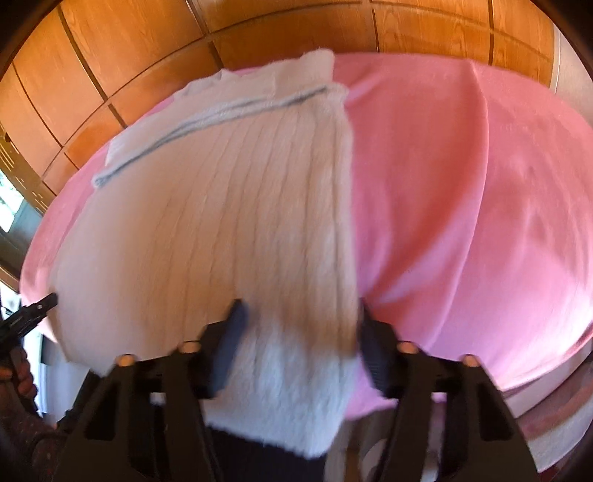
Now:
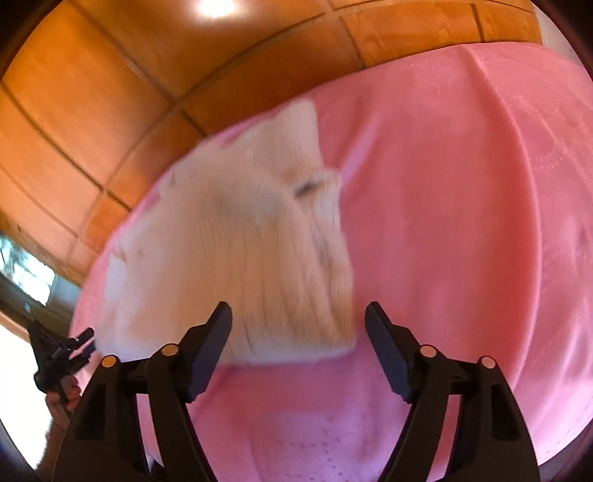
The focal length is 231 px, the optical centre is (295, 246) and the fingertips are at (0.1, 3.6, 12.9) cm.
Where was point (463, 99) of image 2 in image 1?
[451, 84]
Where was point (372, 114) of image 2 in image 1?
[377, 73]
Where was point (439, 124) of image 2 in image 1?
[426, 90]
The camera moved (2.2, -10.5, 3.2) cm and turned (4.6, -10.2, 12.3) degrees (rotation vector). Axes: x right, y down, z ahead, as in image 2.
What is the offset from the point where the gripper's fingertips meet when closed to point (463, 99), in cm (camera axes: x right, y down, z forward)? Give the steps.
Match in image 1: (451, 84)
Lens distortion: too large to triangulate
Estimated depth ≈ 15.8 cm
Right of the camera ≈ 18.0 cm
Down from the camera ≈ -15.9 cm
From the fingertips = (right, down, depth) - fingertips = (18.0, -15.9, 15.8) - (0.1, 3.6, 12.9) = (17.9, -19.5, 2.9) cm
Would closing now pinch that exact spot? no
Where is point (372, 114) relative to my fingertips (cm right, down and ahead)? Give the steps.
Match in image 1: (377, 73)
Lens distortion: too large to triangulate
Estimated depth ≈ 21.4 cm
Right of the camera ≈ 8.5 cm
Down from the camera ≈ -14.6 cm
From the fingertips = (right, down, depth) - fingertips = (8.5, -14.6, 21.4) - (0.1, 3.6, 12.9) = (8.4, -18.2, 8.5) cm
Would closing now pinch that exact spot? no
